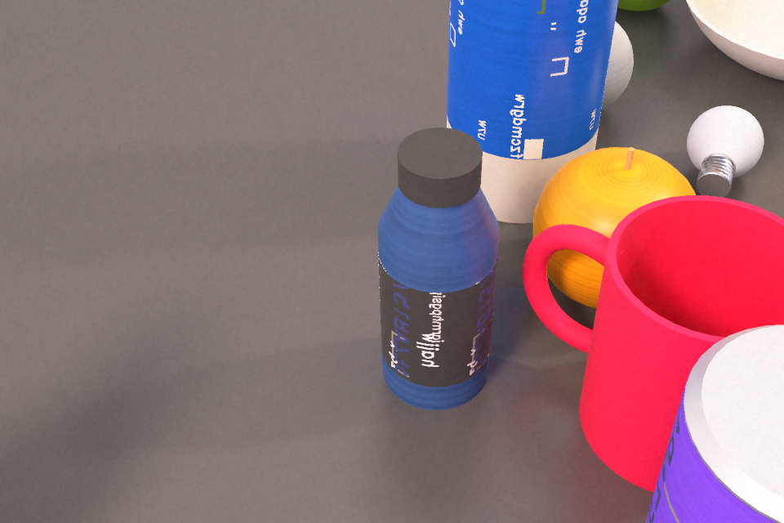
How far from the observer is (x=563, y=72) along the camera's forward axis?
437 millimetres

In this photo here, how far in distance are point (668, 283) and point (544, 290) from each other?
0.050 m

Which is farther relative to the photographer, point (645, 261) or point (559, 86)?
point (559, 86)

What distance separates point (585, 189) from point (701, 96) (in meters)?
0.201

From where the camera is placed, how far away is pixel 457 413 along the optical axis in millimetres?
408

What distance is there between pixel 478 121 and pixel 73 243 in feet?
0.685

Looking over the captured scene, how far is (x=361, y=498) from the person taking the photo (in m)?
0.379

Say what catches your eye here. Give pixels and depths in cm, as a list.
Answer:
- mug (679, 279): 39.9 cm

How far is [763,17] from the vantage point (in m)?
0.631

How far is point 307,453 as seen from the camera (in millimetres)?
395

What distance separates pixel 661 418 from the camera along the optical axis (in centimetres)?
35.1

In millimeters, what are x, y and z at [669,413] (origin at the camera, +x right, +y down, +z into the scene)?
(98, 53, 347)

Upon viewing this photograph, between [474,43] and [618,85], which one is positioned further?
[618,85]

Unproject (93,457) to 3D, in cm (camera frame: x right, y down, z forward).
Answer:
(-12.0, 7.9, 39.6)

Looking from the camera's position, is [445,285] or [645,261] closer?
[445,285]

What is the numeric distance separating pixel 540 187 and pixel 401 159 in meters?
0.152

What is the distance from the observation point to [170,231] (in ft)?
1.624

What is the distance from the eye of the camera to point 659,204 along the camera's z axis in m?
0.369
